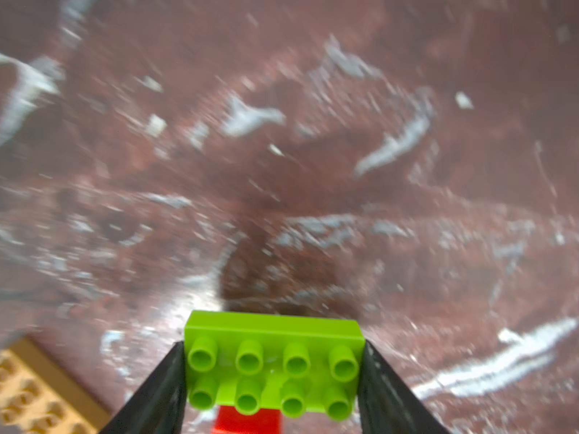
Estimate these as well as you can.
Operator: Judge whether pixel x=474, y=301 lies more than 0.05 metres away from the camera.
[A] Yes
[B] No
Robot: A
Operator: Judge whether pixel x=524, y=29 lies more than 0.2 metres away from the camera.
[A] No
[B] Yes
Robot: A
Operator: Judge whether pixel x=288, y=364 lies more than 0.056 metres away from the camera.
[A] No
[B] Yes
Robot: B
